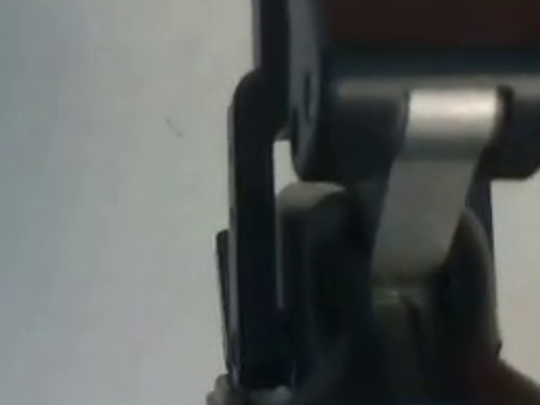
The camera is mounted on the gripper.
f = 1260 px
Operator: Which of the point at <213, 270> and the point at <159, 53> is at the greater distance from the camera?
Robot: The point at <213, 270>.
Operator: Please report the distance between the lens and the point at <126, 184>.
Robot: ~0.429 m.
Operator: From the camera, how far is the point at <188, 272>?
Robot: ~0.464 m.
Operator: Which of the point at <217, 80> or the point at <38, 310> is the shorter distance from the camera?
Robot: The point at <217, 80>.
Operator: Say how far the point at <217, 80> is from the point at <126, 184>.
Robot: ~0.053 m.
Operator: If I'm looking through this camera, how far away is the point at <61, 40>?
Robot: ~0.382 m.
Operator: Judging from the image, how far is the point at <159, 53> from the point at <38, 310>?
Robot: ~0.128 m.
